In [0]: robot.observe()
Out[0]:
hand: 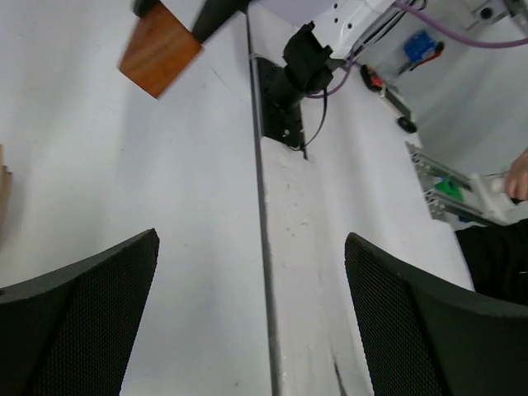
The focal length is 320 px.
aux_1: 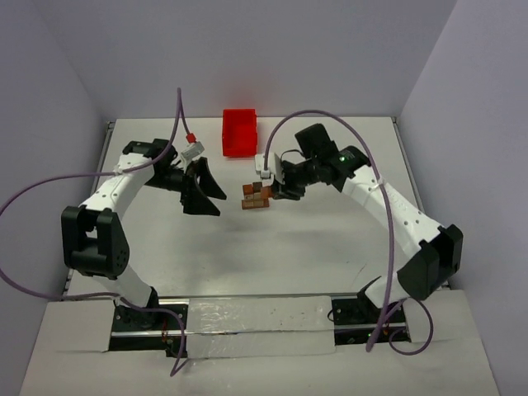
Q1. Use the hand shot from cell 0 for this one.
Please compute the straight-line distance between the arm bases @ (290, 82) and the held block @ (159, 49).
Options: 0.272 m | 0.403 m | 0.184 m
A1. 0.403 m

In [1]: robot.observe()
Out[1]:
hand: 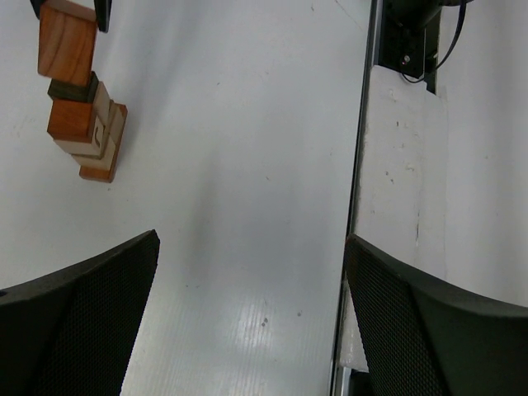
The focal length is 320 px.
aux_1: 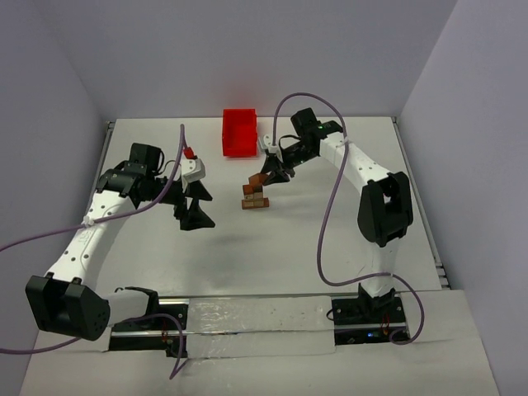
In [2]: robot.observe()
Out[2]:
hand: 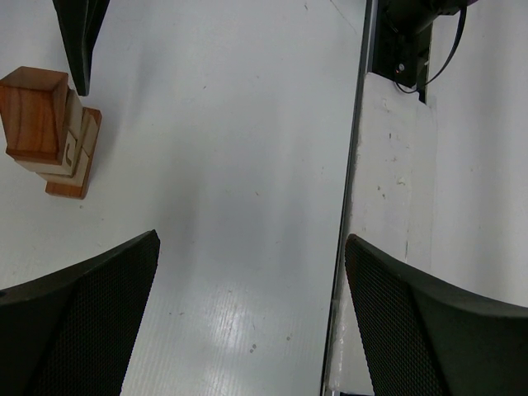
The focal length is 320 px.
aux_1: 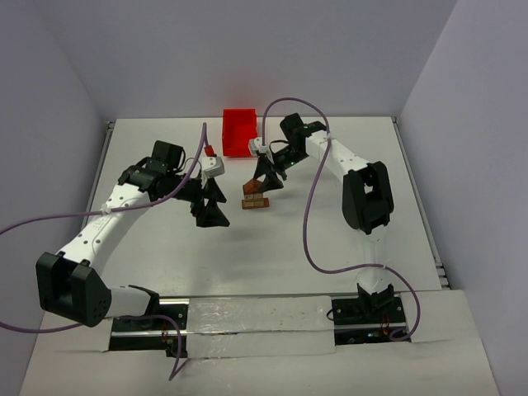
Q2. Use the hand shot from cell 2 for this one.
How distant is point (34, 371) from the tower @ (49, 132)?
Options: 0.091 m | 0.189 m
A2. 0.189 m

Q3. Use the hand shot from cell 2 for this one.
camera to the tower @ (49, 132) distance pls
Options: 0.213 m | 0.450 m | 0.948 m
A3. 0.213 m

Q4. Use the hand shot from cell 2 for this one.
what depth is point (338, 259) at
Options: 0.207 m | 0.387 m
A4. 0.387 m

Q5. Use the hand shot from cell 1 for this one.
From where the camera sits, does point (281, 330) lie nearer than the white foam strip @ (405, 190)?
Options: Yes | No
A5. Yes

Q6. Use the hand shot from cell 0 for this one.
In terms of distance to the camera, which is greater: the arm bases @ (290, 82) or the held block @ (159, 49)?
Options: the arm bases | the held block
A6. the arm bases

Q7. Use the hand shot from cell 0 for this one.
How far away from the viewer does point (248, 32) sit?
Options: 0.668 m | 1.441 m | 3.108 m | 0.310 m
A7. 0.668 m

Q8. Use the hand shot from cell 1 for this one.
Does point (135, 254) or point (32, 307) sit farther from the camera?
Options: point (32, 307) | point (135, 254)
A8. point (135, 254)

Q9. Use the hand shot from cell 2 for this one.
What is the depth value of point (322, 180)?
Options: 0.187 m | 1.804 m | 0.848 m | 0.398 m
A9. 0.398 m

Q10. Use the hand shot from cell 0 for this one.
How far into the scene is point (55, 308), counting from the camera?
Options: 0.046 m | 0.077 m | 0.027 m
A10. 0.077 m

